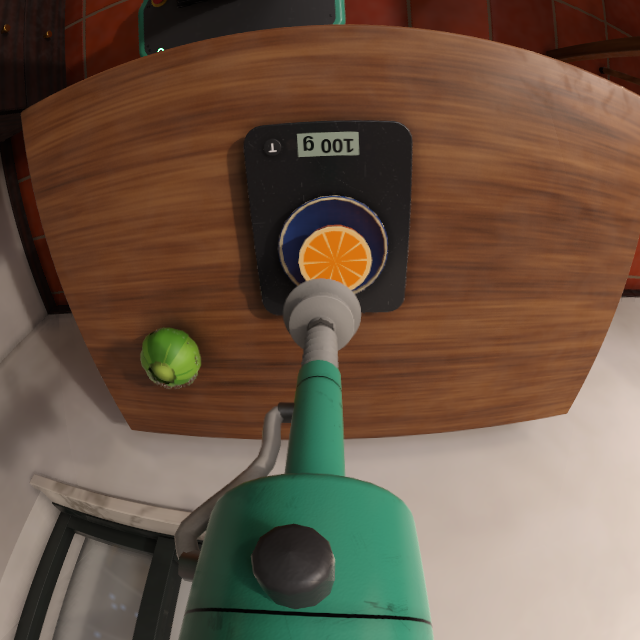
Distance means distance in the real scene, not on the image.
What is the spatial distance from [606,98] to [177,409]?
0.804 meters

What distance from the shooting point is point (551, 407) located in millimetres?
525

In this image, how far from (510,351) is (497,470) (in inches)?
11.54

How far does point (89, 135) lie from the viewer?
29.0 cm

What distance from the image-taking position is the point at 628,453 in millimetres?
510

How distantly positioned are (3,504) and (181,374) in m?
0.693

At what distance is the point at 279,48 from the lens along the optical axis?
10.01 inches

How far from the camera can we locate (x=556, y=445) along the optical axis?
58.6 cm

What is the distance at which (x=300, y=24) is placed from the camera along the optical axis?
1.880 feet

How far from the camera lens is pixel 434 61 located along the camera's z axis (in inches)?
10.06

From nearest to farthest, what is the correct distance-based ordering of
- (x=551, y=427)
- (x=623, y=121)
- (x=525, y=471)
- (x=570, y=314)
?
(x=623, y=121), (x=570, y=314), (x=525, y=471), (x=551, y=427)

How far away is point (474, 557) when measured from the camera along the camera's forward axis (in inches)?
16.60

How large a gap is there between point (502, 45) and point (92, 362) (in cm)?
125.8

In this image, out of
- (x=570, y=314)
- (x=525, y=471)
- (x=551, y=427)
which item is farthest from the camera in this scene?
(x=551, y=427)

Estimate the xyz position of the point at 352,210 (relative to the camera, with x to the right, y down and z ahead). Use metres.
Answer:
(0.033, -0.110, 0.322)

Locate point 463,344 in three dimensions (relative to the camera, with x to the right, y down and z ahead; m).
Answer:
(0.205, 0.035, 0.443)

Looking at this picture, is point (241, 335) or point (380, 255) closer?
point (380, 255)

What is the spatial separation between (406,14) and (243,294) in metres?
1.039

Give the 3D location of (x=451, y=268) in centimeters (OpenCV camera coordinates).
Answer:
(16.1, -6.3, 38.3)

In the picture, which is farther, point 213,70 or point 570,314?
point 570,314

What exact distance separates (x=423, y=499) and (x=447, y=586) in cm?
17.8

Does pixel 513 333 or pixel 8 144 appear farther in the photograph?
pixel 8 144

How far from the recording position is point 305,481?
0.060 metres
